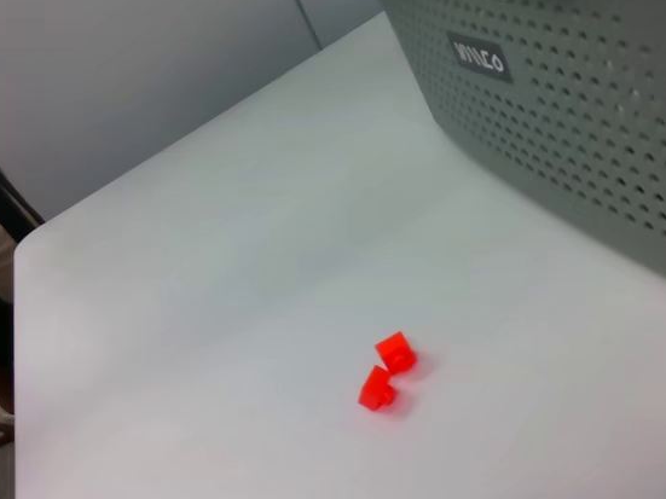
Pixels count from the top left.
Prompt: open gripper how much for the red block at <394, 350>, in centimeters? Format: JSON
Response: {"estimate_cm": 1.5}

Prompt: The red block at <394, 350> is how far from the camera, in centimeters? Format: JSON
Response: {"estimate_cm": 36.6}

